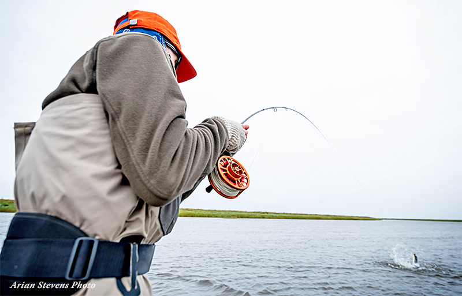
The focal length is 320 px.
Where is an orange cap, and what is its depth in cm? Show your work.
Pixel: (161, 29)
Endpoints: (128, 11), (197, 73)
Size in pixels = √((197 - 128)² + (73 - 11)²) = 93 px
Physical size ≈ 23.4 cm
Depth = focal length × physical size / size in pixels = 320 × 23.4 / 93 = 80.5 cm
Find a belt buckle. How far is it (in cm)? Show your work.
Pixel: (75, 257)
Endpoints: (72, 280), (90, 237)
Size in pixels = √((90 - 72)² + (280 - 237)²) = 47 px
Physical size ≈ 7.8 cm
Depth = focal length × physical size / size in pixels = 320 × 7.8 / 47 = 53.1 cm
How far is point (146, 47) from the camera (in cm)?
64.1
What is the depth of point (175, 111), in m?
0.62
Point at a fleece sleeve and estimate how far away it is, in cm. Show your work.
Pixel: (152, 120)
Endpoints: (114, 38), (186, 191)
Size in pixels = √((186 - 114)² + (191 - 38)²) = 169 px
Physical size ≈ 31.9 cm
Depth = focal length × physical size / size in pixels = 320 × 31.9 / 169 = 60.4 cm
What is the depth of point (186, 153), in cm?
62.7
